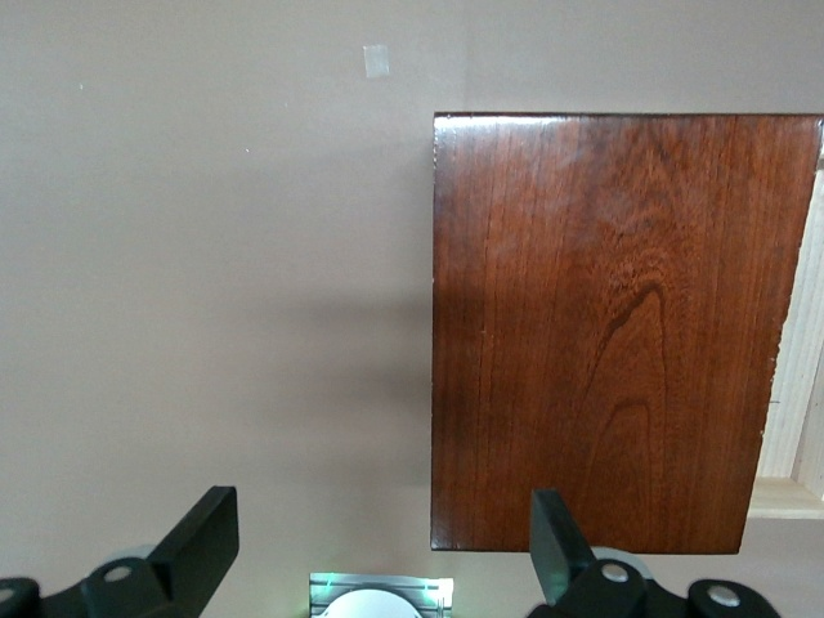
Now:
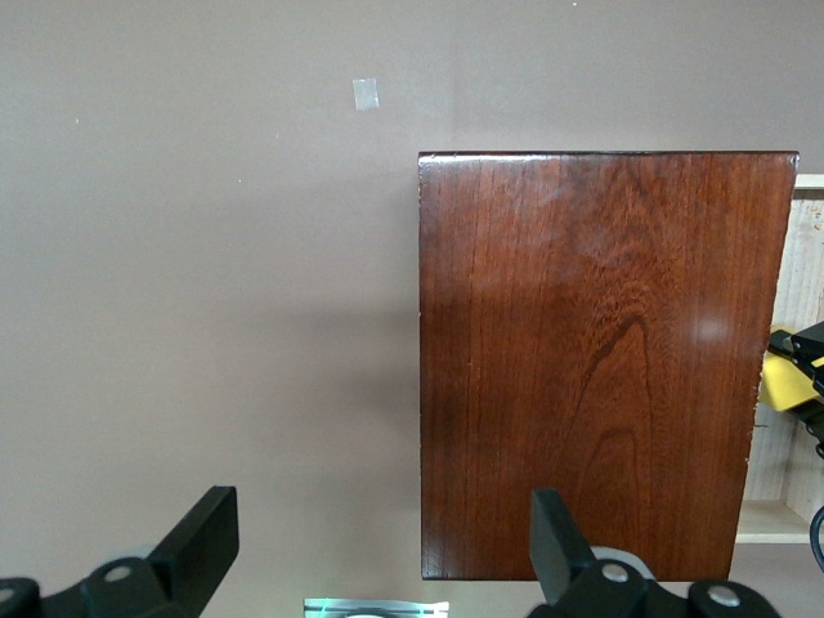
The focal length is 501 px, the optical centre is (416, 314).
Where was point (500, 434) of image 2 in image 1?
[512, 404]
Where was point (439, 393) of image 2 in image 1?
[452, 361]
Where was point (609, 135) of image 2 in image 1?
[625, 106]
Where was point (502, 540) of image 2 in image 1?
[513, 511]
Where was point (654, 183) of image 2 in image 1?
[676, 146]
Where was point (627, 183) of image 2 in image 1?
[648, 146]
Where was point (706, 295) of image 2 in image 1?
[725, 263]
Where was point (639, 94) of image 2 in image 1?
[656, 64]
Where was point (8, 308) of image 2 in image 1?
[13, 278]
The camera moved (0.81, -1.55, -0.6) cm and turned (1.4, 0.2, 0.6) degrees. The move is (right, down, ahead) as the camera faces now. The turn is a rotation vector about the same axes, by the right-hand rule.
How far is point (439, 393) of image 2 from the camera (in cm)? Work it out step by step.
Same point in image 1: (452, 361)
Lens distortion: small
Without the rotation = (452, 361) rotated by (-1.4, -0.2, -0.6) degrees = (451, 373)
Disparity in y = 373 - 393 = -20 px
Pixels from centre = 373 - 314 = 59 px
Depth = (focal length * move down - pixels from centre * move ahead) / disparity = (501 * (-1.55) - 59 * (-0.6)) / (-20) = (-776.55 - (-35.4)) / (-20) = -741.15 / (-20) = 37.1 cm
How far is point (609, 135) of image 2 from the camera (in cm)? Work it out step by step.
Same point in image 1: (625, 106)
Lens distortion: small
Without the rotation = (625, 106) rotated by (-1.4, -0.2, -0.6) degrees = (619, 118)
Disparity in y = 118 - 135 = -17 px
Pixels from centre = 118 - 314 = -196 px
Depth = (focal length * move down - pixels from centre * move ahead) / disparity = (501 * (-1.55) - (-196) * (-0.6)) / (-17) = (-776.55 - 117.6) / (-17) = -894.15 / (-17) = 52.6 cm
